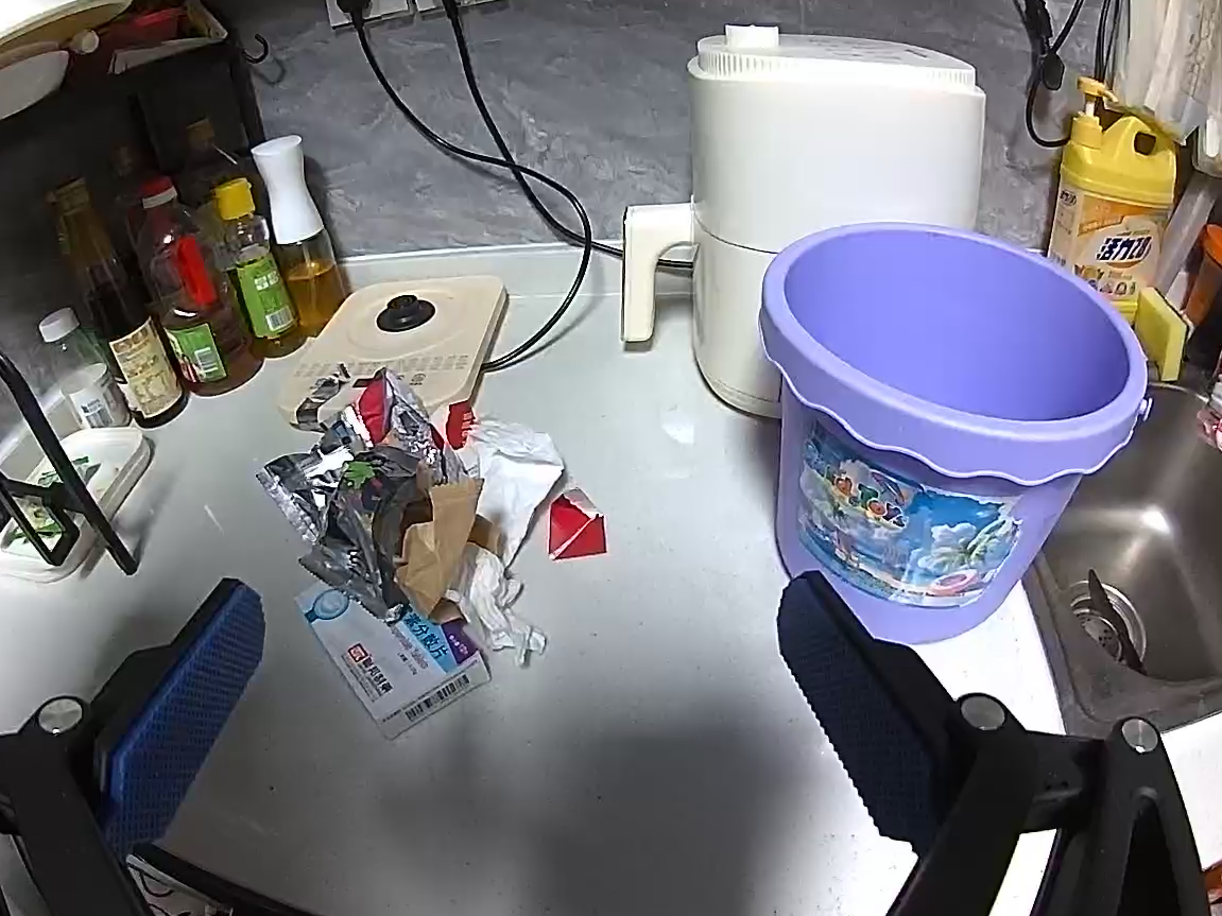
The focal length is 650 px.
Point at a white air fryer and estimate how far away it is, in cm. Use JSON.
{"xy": [810, 132], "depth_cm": 32.6}
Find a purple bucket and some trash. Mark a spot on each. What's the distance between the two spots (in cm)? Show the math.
Purple bucket: at (957, 380), depth ≈ 33.4 cm
Trash: at (573, 519), depth ≈ 39.8 cm
Gap in the image plane ≈ 24.9 cm
Depth gap = 39.8 - 33.4 = 6.4 cm
Total distance = sqrt(gap in the image plane^2 + depth gap^2) = sqrt(24.9^2 + 6.4^2) = 25.7 cm
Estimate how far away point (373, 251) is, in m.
0.698
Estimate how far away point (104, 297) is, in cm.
51.0
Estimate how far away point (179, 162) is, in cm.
64.6
